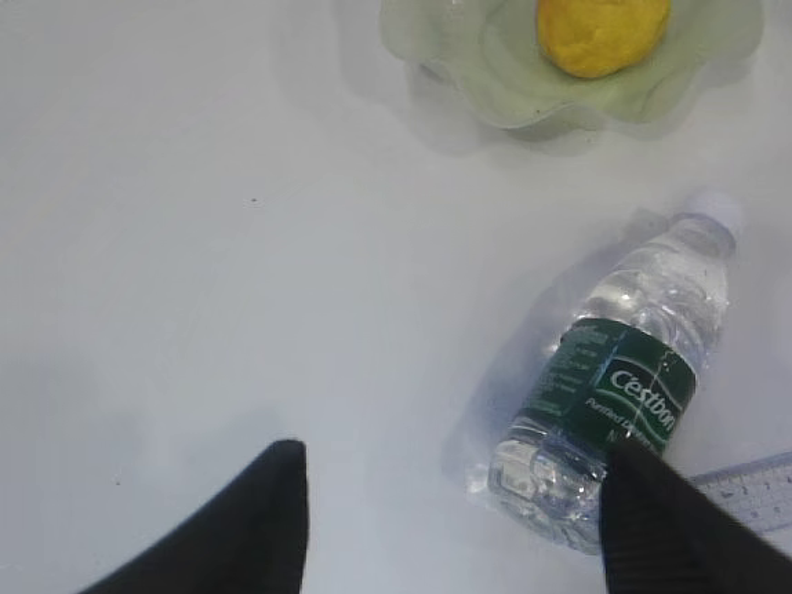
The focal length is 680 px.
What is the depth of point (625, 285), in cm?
30.1
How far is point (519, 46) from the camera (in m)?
0.423
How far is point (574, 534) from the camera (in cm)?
27.1
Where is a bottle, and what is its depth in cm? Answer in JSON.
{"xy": [617, 378], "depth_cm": 27.4}
